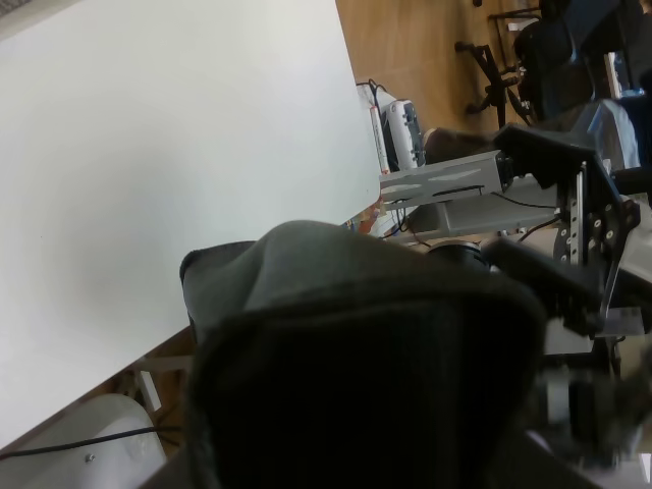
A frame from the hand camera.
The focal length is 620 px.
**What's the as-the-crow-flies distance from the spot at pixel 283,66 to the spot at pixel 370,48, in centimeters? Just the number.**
203.6

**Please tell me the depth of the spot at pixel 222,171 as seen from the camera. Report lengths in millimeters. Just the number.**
621

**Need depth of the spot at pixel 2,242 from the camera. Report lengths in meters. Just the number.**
0.400

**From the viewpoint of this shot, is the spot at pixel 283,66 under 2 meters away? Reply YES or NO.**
YES

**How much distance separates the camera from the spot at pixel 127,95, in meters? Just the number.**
0.513

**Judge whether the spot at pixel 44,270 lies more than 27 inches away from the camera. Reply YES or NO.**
NO

